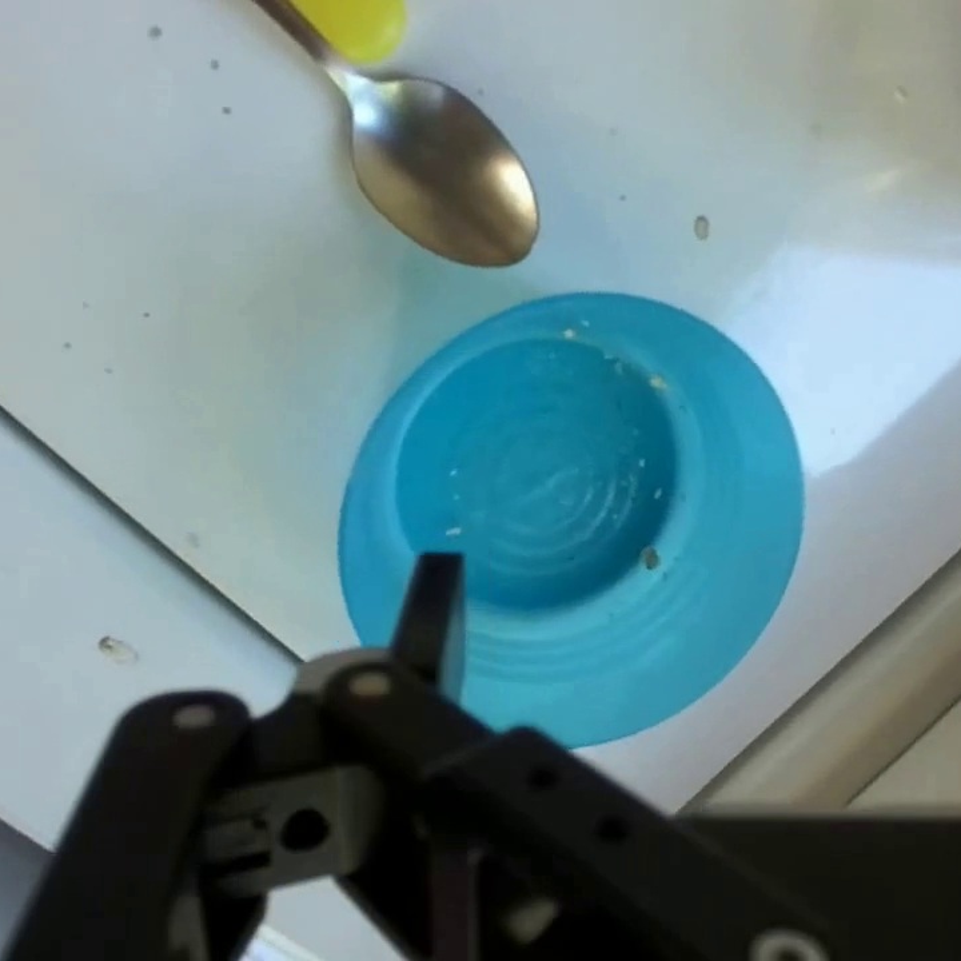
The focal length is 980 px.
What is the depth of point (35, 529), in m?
0.251
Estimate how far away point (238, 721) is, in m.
0.107
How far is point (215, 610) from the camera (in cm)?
27.2
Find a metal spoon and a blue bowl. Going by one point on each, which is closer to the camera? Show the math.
Metal spoon: pixel (445, 172), depth: about 23.5 cm
Blue bowl: pixel (537, 461), depth: about 27.8 cm
Depths: 23.5 < 27.8
Closer to the camera: metal spoon
